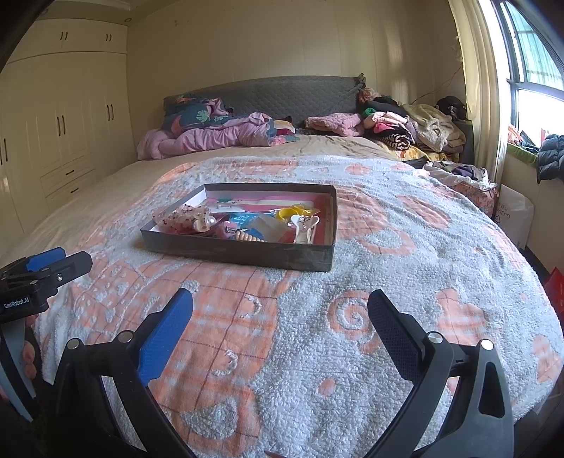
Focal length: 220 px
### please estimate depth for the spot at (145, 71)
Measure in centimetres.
179.9

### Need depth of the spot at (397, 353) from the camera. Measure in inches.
2.7

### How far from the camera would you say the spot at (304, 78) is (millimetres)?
1746

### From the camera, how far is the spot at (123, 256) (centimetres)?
29.7

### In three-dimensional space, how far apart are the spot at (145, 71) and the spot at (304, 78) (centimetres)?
205.5

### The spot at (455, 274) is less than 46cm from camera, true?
yes

